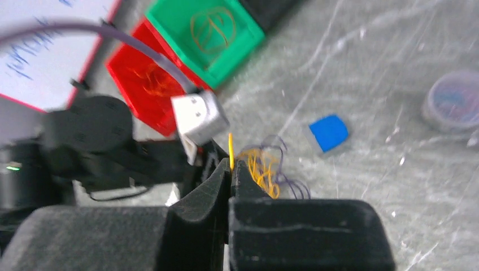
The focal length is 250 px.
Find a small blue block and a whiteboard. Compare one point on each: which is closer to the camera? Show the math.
Small blue block: at (328, 129), depth: about 33.3 cm
Whiteboard: at (45, 59), depth: about 53.1 cm
Comparison: 33.3 < 53.1
Closer to the camera: small blue block
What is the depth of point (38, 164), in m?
0.228
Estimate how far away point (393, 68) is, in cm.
33.1
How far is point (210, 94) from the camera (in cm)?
24.6
